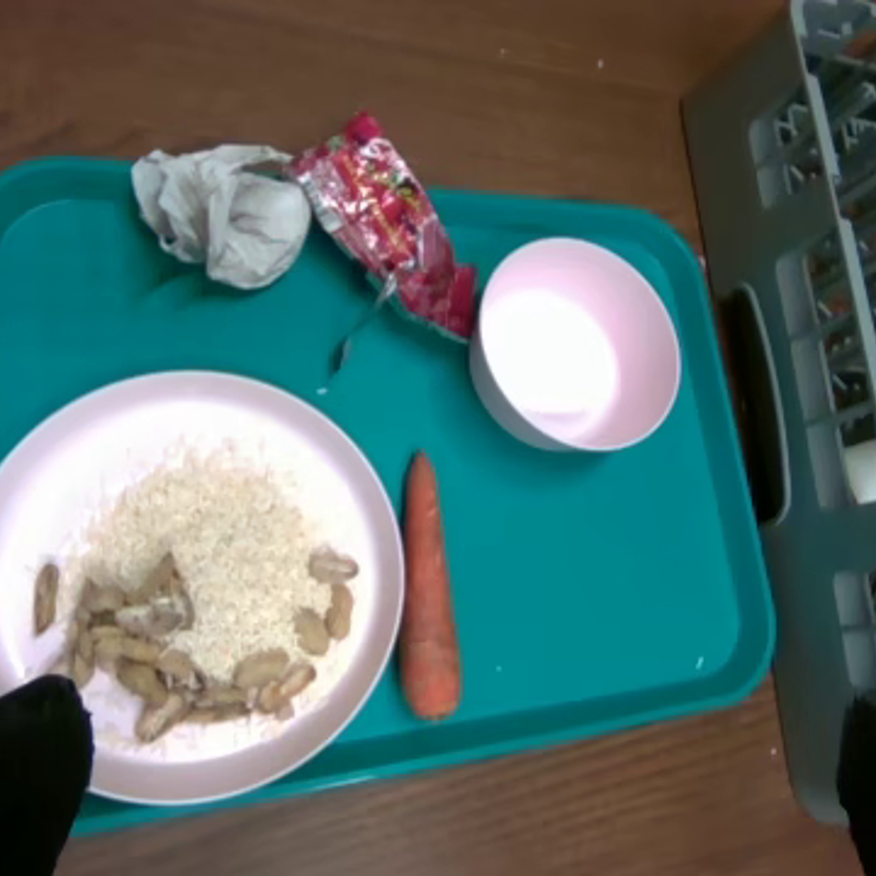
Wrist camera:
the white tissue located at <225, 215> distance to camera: 360 millimeters
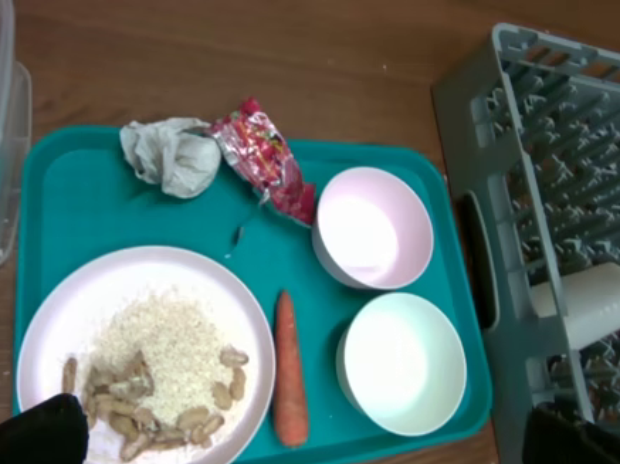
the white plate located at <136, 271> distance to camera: 372 millimeters
